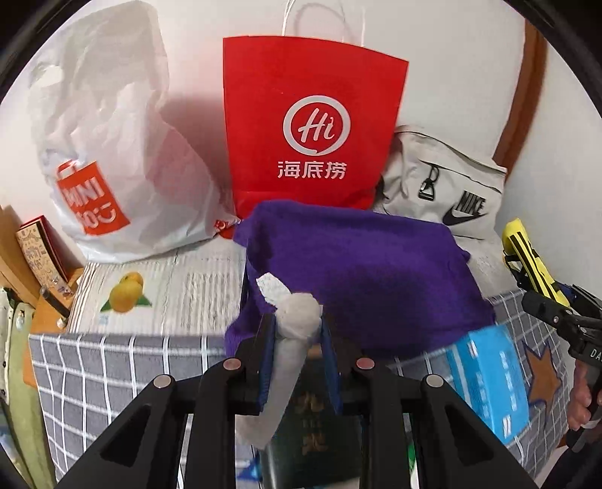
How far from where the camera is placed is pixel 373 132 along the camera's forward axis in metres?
0.27

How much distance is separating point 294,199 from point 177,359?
0.879 ft

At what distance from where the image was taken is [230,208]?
352 mm

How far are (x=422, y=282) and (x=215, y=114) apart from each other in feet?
1.38

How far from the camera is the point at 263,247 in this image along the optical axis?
30.1cm

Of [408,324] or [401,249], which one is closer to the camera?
[408,324]

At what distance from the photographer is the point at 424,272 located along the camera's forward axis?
0.32 m

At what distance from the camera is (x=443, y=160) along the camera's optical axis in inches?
12.31

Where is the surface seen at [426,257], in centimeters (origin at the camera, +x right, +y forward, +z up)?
(21.2, 33.8, 0.6)

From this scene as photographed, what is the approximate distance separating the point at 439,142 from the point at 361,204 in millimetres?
185

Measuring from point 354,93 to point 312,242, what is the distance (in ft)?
0.70

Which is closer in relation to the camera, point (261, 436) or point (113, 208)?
point (261, 436)

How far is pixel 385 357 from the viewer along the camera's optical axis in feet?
0.75

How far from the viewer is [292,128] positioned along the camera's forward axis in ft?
0.83

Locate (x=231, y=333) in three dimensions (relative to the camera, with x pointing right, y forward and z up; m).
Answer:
(-0.057, 0.190, -0.063)

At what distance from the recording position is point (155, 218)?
0.23 meters

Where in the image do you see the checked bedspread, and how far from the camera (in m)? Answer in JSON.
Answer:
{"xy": [113, 360], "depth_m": 0.177}
